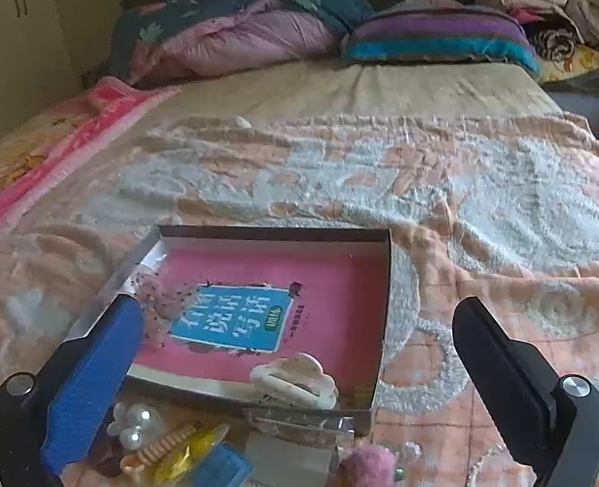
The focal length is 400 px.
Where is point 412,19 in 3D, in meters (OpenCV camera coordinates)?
(0.358, -0.686, 1.078)

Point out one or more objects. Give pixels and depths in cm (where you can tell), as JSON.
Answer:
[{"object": "blue clip", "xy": [223, 472], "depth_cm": 25.5}, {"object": "bed", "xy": [498, 181], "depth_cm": 54.1}, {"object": "pink pompom", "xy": [370, 466], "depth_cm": 24.3}, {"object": "box", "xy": [383, 286]}]

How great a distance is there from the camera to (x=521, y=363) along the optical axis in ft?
0.27

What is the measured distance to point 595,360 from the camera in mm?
281

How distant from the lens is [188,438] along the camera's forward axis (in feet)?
0.95

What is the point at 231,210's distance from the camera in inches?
22.43

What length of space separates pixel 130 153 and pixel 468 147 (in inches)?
27.80

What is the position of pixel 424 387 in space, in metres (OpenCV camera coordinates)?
(0.102, 0.121, 0.308)

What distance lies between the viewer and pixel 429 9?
1.10m

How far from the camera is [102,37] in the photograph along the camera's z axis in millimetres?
2303

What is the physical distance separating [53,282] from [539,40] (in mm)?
1647

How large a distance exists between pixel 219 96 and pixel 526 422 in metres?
1.21

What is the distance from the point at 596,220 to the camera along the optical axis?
416mm

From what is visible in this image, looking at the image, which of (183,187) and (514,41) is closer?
(183,187)

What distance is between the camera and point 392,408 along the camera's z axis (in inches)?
11.86

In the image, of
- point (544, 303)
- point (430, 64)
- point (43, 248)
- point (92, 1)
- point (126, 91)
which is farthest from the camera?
point (92, 1)

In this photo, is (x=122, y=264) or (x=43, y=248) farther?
(x=43, y=248)

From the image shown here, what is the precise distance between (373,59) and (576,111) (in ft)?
2.87
